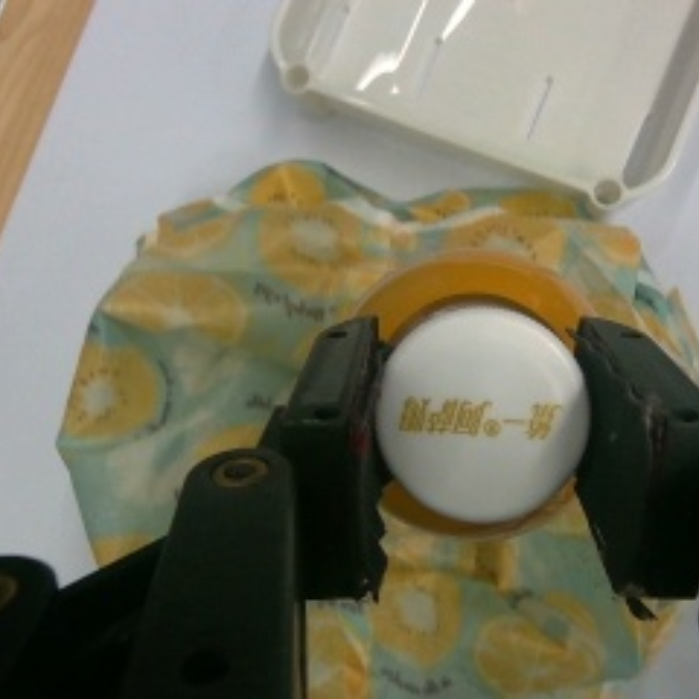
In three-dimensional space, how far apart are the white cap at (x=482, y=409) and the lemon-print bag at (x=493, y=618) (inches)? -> 7.2
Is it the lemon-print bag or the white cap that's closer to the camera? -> white cap
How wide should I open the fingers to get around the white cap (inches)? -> 1.2
